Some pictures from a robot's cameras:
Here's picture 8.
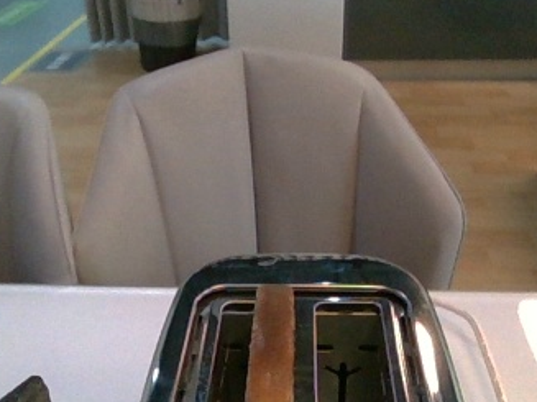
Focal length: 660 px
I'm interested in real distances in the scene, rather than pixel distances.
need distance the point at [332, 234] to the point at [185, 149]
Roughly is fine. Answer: Approximately 24 centimeters
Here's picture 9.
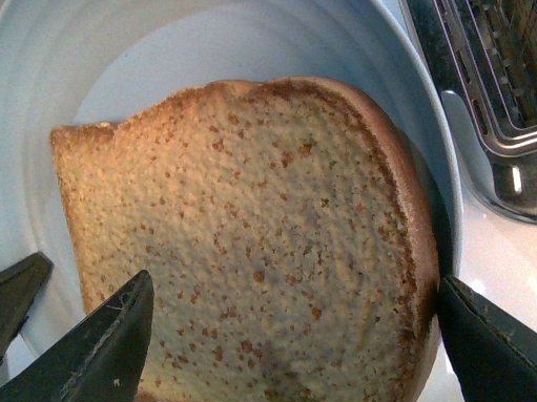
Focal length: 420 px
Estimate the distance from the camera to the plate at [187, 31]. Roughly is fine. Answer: Approximately 15 centimeters
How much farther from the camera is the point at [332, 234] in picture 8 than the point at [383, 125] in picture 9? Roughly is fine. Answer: 82 centimeters
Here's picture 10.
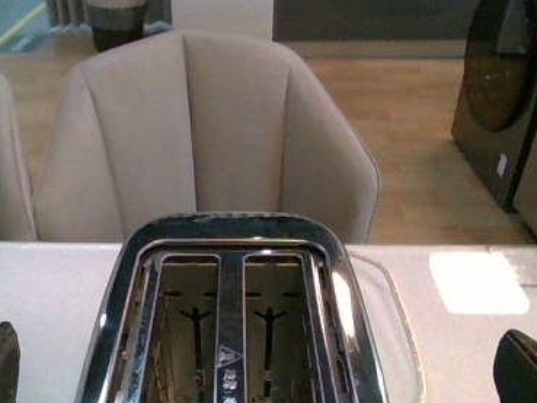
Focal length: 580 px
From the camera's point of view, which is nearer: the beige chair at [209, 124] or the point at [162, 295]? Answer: The point at [162, 295]
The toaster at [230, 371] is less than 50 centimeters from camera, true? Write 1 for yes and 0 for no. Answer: 1
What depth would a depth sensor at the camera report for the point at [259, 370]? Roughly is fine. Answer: Approximately 44 centimeters
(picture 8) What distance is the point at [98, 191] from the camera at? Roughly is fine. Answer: Approximately 81 centimeters
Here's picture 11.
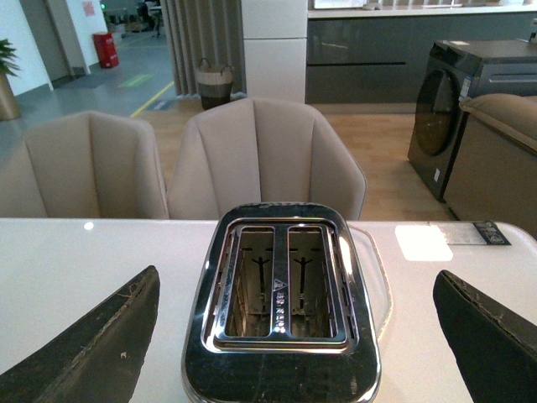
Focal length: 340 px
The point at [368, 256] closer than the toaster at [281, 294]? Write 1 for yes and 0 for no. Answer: 0
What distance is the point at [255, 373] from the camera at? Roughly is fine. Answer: Approximately 24 centimeters
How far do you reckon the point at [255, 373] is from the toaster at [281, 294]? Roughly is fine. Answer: Approximately 8 centimeters
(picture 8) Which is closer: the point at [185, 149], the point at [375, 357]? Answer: The point at [375, 357]
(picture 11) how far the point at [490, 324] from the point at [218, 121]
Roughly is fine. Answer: Approximately 84 centimeters
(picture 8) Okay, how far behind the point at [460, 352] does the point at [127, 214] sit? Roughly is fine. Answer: Approximately 20 centimeters
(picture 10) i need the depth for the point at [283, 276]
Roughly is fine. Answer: Approximately 39 centimeters
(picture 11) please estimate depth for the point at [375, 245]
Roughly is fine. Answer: Approximately 64 centimeters
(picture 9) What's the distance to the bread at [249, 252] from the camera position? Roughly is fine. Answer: Approximately 12 centimeters
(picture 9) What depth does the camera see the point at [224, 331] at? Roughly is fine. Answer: Approximately 13 centimeters
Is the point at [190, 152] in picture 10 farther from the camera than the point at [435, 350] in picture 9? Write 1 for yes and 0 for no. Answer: 1
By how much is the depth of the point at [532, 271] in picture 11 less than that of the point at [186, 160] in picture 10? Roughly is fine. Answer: 32 centimeters
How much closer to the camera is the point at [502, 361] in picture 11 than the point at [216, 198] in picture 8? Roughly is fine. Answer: 83 centimeters
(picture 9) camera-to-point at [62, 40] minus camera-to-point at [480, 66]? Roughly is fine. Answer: Approximately -7 centimeters
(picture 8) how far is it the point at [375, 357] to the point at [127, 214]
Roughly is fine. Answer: Approximately 50 centimeters
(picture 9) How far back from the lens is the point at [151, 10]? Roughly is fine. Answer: Approximately 16 centimeters
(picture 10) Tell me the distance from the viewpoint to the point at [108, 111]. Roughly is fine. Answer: Approximately 83 centimeters
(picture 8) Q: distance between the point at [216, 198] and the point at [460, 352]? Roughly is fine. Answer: Approximately 41 centimeters
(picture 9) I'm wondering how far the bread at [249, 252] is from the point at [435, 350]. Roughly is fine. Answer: Approximately 6 centimeters
